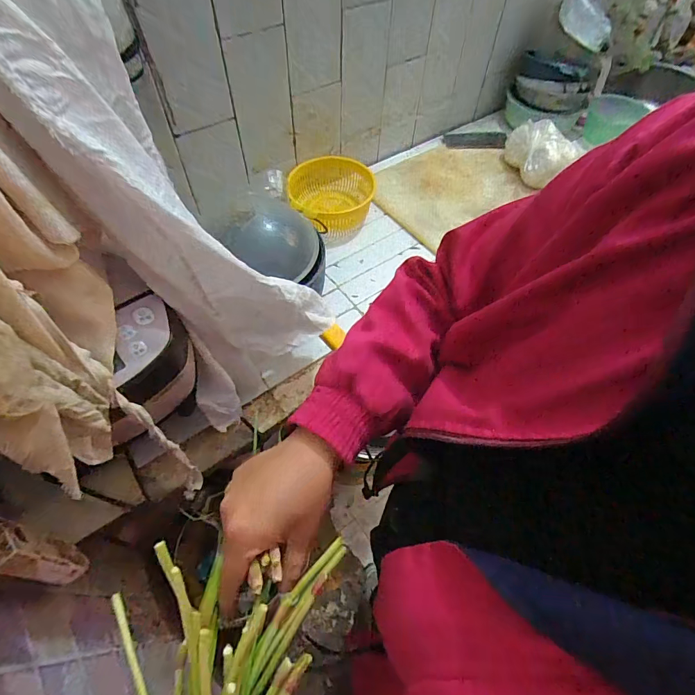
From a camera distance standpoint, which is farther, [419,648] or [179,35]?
[179,35]

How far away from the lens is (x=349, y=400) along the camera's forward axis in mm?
318

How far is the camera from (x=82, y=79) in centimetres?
30.8

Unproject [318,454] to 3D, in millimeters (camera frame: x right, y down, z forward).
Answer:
(-23, 83, 314)

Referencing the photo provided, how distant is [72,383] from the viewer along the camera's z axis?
0.37 metres

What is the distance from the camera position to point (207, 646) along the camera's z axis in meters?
0.24

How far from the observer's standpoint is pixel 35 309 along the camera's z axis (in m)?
0.33

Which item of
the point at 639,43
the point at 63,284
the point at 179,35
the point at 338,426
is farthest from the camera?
the point at 639,43

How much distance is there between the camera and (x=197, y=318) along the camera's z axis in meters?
0.50

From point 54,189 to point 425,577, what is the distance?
1.412ft

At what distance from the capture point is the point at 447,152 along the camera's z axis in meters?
1.10

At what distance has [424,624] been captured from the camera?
0.752 ft

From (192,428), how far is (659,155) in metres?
0.65

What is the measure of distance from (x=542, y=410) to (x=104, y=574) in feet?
2.99

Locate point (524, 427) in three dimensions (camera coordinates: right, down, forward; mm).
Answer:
(102, 46, 233)

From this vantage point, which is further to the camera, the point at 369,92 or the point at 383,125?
the point at 383,125

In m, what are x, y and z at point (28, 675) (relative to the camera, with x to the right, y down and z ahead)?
(-0.372, 0.383, 0.471)

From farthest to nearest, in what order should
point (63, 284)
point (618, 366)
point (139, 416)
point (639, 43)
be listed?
point (639, 43)
point (139, 416)
point (63, 284)
point (618, 366)

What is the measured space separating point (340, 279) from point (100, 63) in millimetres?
563

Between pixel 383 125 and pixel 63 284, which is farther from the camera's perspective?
pixel 383 125

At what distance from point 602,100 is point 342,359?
1.32 metres

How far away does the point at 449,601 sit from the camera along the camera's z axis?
0.23 m

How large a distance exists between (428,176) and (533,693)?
104.9 centimetres
